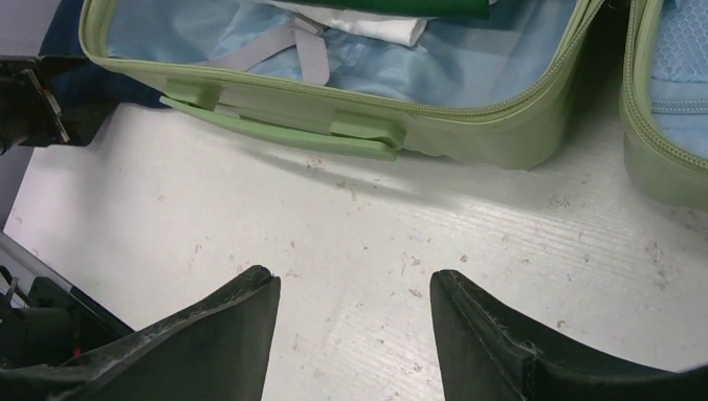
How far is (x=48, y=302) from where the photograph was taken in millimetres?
539

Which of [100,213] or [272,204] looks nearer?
[272,204]

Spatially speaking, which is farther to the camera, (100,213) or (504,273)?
(100,213)

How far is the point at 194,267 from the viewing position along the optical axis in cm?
45.5

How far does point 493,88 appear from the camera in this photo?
339 millimetres

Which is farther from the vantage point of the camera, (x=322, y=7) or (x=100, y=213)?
(x=100, y=213)

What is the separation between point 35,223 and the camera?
1.993ft

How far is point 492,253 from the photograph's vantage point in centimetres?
32.1

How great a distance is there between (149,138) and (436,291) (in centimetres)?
48.0

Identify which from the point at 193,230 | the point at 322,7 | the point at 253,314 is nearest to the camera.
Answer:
the point at 253,314

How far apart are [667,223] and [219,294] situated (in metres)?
0.28

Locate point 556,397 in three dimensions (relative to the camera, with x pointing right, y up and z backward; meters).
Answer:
(0.026, -0.025, -0.056)

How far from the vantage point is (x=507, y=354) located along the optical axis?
7.7cm

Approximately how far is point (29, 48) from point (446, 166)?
0.64m

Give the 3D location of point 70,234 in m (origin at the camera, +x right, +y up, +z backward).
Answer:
(-0.352, -0.042, -0.565)

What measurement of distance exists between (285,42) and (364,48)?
77 millimetres

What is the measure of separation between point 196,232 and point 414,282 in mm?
239

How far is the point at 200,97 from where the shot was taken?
0.37 meters

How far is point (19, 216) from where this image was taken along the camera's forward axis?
2.066 feet

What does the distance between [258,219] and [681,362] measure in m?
0.34

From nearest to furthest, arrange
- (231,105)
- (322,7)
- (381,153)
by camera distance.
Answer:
(381,153) < (231,105) < (322,7)

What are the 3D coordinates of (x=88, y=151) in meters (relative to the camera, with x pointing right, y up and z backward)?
(-0.338, 0.062, -0.584)

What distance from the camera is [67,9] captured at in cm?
64.9
